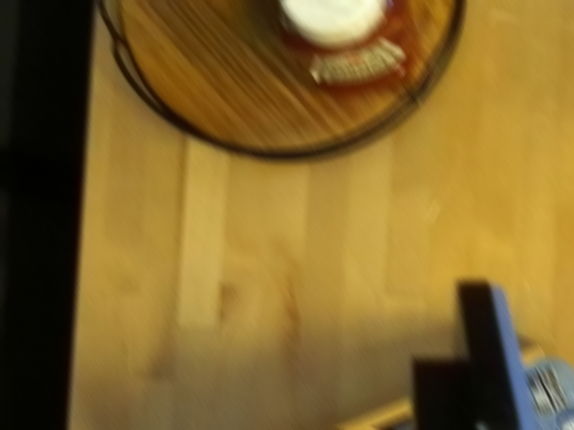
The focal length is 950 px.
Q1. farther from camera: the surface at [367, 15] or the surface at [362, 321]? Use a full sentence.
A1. Of the surface at [367, 15] and the surface at [362, 321], the one with the larger depth is the surface at [362, 321].

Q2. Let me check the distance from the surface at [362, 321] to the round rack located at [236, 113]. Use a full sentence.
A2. The direct distance between the surface at [362, 321] and the round rack located at [236, 113] works out to 16.3 centimetres.

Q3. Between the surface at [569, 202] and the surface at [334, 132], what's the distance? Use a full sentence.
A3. distance from the surface at [569, 202] to the surface at [334, 132] is roughly 16.3 centimetres

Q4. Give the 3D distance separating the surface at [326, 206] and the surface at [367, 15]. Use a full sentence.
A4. The actual distance between the surface at [326, 206] and the surface at [367, 15] is close to 19.2 centimetres.

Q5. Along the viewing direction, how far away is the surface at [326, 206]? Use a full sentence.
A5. From where the picture was taken, the surface at [326, 206] is about 64.9 centimetres away.

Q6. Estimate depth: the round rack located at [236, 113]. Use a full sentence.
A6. The estimated depth of the round rack located at [236, 113] from the camera is 64.0 centimetres.

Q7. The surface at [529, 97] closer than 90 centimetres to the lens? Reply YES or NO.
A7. YES

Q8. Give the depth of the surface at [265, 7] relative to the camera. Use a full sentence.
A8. The distance between the camera and the surface at [265, 7] comes out to 59.1 centimetres.

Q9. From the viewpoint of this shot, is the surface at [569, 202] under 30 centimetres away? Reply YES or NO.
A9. NO

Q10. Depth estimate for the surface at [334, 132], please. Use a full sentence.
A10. The surface at [334, 132] is at a depth of 62.7 centimetres.

